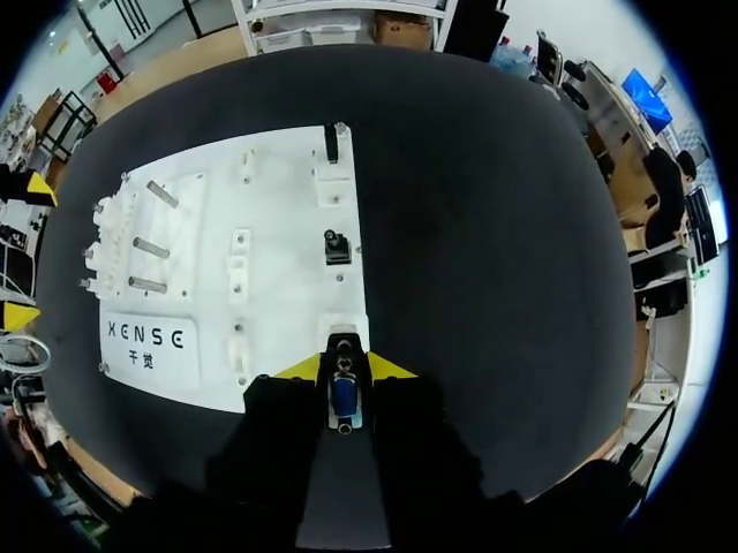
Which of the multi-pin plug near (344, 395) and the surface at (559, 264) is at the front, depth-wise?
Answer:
multi-pin plug near (344, 395)
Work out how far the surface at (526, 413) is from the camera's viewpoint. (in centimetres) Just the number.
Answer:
15.8
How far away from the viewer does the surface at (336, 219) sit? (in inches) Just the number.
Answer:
7.2
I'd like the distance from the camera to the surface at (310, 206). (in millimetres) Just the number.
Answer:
187
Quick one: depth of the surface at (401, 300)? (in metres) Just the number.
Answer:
0.178
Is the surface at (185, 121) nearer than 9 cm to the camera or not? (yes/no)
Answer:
no
